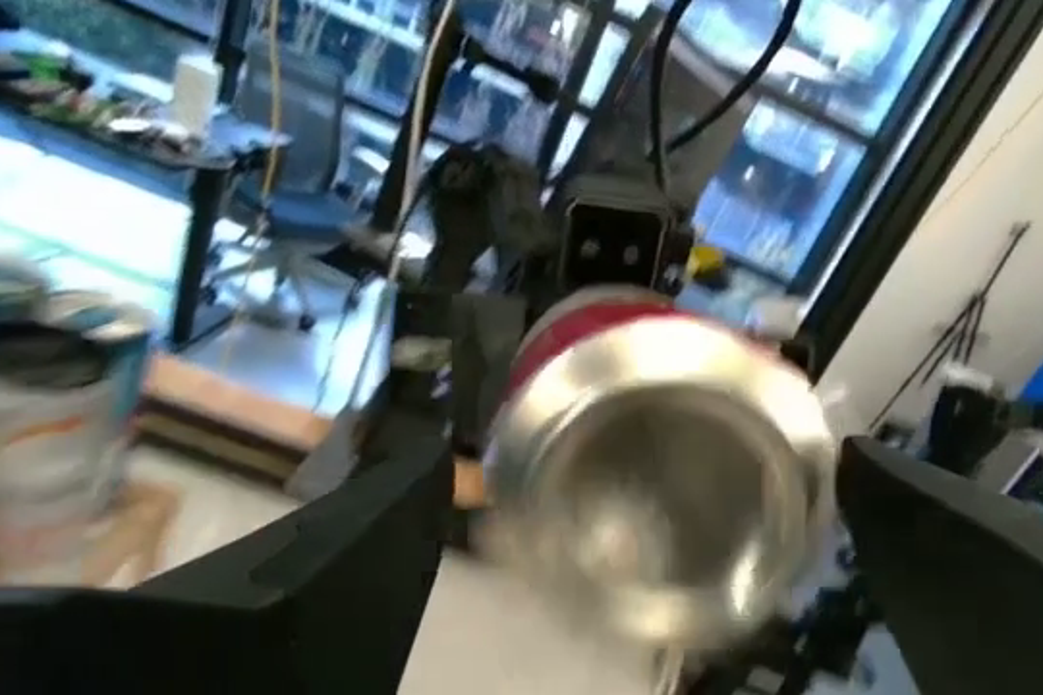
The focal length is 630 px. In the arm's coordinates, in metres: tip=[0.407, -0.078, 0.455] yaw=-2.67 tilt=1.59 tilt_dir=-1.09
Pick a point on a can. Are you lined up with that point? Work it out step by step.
Can: at (37, 394)
Where the gripper would land, going straight down: (625, 487)
Gap right in the picture ≈ -0.193 m
Gap up in the picture ≈ 0.133 m
Picture right, in the arm's axes = (cos(yaw), sin(yaw)) = (cos(-2.67), sin(-2.67)) = (-0.891, -0.454)
Picture up, in the arm's axes = (-sin(yaw), cos(yaw)) = (0.454, -0.891)
Move = gap right × picture right + gap up × picture up = -0.193 × (-0.891, -0.454) + 0.133 × (0.454, -0.891) = (0.232, -0.031) m
New position = tip + move = (0.407, -0.078) + (0.232, -0.031) = (0.639, -0.109) m
Length of the move = √(0.232² + (-0.031)²) = 0.234 m
Lined up (within 0.02 m)? 0.234 ≥ 0.02, so no
